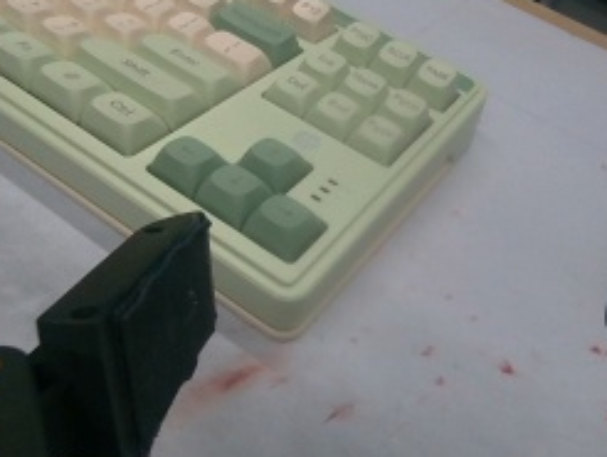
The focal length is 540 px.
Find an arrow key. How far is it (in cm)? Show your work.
Pixel: (235, 191)
Edges: (208, 176), (252, 208)
Apparent size = √((252 - 208)² + (208 - 176)²) = 54 px
Real size ≈ 1.7 cm
Distance = focal length · real size / apparent size = 540 · 1.7 / 54 = 17.0 cm
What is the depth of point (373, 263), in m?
0.196
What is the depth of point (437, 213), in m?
0.225
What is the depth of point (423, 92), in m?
0.224
